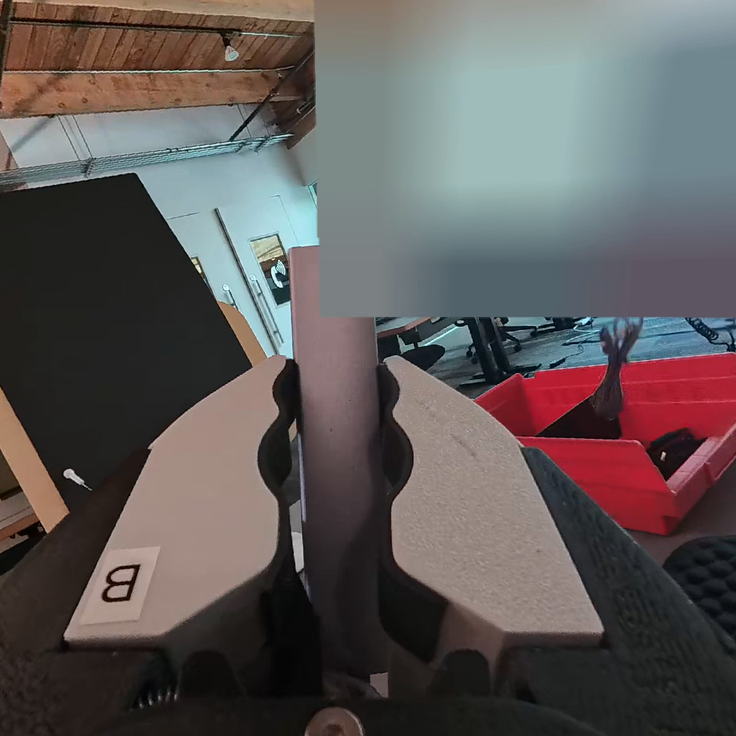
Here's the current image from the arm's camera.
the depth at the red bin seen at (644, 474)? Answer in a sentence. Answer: From the lens, the red bin seen at (644, 474) is about 0.439 meters away.
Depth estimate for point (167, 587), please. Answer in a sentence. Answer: The camera is separated from point (167, 587) by 0.068 meters.
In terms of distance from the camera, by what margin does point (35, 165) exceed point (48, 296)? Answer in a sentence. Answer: The additional distance from the camera to point (35, 165), beyond point (48, 296), is 3.525 meters.
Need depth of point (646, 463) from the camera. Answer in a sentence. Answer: From where the picture was taken, point (646, 463) is about 0.432 meters away.
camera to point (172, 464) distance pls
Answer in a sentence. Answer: By my estimate, point (172, 464) is 0.095 meters from the camera.
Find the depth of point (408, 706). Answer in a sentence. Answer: Point (408, 706) appears at a camera distance of 0.051 meters.
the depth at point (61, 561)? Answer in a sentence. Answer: The estimated depth of point (61, 561) from the camera is 0.071 meters.
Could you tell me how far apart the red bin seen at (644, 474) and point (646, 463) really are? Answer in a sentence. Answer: The segment joining the red bin seen at (644, 474) and point (646, 463) has a length of 0.013 meters.
